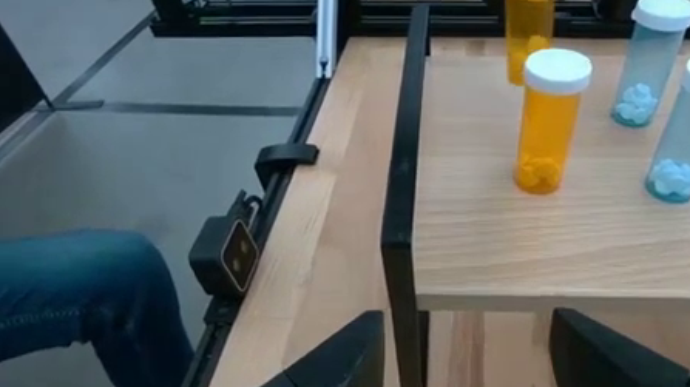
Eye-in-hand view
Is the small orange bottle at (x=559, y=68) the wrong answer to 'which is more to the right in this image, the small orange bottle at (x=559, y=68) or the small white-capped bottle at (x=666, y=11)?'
Yes.
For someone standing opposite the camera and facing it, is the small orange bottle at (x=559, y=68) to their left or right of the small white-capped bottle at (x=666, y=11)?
Right.
